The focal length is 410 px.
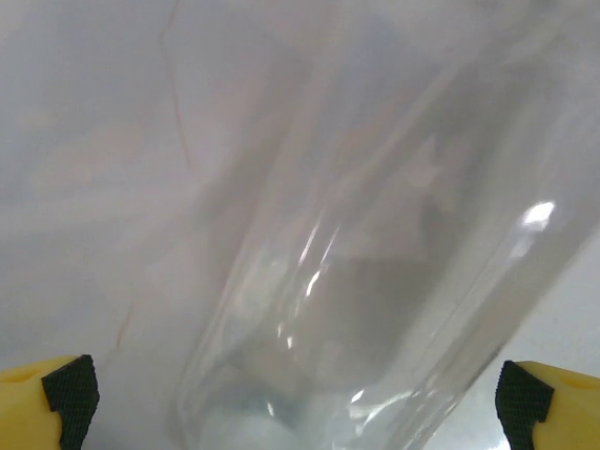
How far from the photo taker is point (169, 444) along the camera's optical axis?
183 millimetres

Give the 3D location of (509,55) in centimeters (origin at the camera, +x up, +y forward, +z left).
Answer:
(4.9, 12.0, -6.0)

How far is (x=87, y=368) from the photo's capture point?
0.294 feet

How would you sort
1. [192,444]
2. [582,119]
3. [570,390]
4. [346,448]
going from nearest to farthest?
[570,390]
[582,119]
[346,448]
[192,444]

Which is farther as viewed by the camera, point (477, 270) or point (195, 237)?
point (195, 237)

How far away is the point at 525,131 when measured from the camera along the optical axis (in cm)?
12.2

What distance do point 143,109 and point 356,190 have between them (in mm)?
88

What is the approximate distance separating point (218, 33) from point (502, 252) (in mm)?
120

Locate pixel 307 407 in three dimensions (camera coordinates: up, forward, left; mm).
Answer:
(-71, 159, -3)

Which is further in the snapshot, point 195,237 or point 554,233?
point 195,237

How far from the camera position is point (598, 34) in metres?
0.113

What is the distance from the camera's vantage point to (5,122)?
0.590 feet

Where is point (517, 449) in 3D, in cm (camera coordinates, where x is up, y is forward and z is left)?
(-4.8, 8.8, -4.7)

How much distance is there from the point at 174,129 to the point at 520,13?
118mm

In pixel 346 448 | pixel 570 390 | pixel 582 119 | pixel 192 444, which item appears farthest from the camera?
pixel 192 444

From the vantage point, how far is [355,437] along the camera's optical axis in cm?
15.5

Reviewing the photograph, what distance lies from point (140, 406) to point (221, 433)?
0.136 ft

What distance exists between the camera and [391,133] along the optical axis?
0.133 m

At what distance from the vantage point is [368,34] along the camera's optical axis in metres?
0.130

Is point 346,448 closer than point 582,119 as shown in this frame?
No

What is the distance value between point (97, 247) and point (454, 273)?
0.144 meters

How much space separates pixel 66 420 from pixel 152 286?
3.61 inches

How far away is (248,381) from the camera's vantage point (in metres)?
0.165
